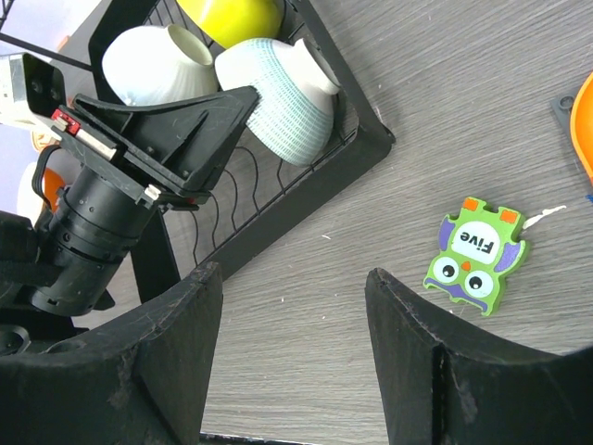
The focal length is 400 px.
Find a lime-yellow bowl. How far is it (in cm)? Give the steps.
Position in the image: (235, 20)
Edges: (196, 24), (280, 24)
Size in pixels = 280 − 196 = 84 px
Real size ≈ 7.6 cm
Distance = focal length × real size ÷ size in pixels = 400 × 7.6 ÷ 84 = 36.2 cm
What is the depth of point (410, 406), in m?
0.09
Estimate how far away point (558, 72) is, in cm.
25.8
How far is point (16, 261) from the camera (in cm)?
25.3
